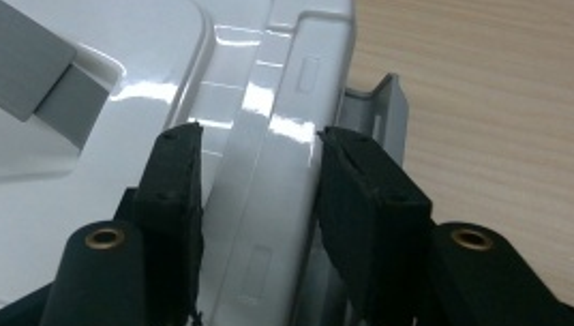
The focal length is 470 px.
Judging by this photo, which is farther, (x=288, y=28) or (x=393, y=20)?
(x=393, y=20)

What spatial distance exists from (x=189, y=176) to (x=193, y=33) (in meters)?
0.111

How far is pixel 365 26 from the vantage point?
11.70 inches

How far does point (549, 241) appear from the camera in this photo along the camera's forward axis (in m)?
0.236

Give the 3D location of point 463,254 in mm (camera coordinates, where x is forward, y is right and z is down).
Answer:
(72, 25, 13)

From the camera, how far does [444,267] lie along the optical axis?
0.070 m

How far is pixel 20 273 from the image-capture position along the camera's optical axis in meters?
0.146

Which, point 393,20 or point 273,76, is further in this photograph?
point 393,20

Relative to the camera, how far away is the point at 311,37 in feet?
0.507

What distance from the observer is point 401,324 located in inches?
3.29

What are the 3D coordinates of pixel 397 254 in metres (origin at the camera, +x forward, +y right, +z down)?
(0.079, 0.017, 0.014)

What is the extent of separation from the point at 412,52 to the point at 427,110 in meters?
0.043

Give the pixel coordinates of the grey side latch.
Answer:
(373,104)

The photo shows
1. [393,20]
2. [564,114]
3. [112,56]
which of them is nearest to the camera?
[112,56]

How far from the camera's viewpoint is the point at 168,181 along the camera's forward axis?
0.255 feet

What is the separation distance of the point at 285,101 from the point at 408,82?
0.157 metres

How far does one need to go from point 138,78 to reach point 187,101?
2.3 cm

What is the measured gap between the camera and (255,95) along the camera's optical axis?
0.463 feet
